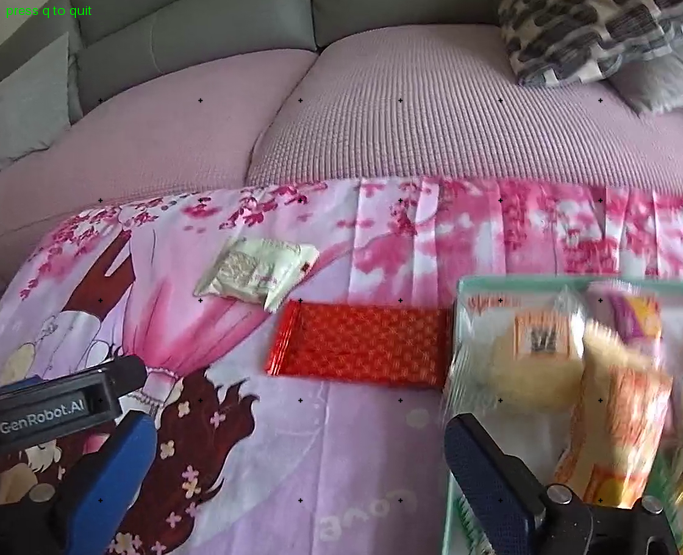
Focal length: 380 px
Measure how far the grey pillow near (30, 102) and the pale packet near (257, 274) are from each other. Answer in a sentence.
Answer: The distance of the grey pillow near (30, 102) from the pale packet near (257, 274) is about 1172 mm.
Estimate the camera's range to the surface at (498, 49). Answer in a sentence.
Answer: As far as I can tell, the surface at (498, 49) is 474 mm from the camera.
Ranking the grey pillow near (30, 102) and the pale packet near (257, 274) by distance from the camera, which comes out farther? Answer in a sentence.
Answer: For the grey pillow near (30, 102) versus the pale packet near (257, 274), the deeper object is the grey pillow.
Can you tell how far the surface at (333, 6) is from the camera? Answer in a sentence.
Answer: The depth of the surface at (333, 6) is 692 mm.
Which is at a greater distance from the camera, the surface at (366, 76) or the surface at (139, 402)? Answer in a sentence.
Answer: Of the surface at (366, 76) and the surface at (139, 402), the one farther from the camera is the surface at (366, 76).
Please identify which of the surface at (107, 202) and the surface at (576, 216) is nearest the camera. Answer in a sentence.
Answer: In the comparison between the surface at (107, 202) and the surface at (576, 216), the closer to the camera is the surface at (576, 216).
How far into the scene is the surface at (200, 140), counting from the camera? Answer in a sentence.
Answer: In camera coordinates, the surface at (200, 140) has a depth of 498 mm.
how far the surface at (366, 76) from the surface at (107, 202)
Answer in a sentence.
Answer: A string stretched from the surface at (366, 76) to the surface at (107, 202) would measure 422 mm.
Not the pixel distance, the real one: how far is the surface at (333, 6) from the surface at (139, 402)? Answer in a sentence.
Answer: From the surface at (333, 6) to the surface at (139, 402) it is 855 mm.
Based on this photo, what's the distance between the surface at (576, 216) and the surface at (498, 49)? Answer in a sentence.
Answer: Measured in 3D, the distance from the surface at (576, 216) to the surface at (498, 49) is 365 mm.
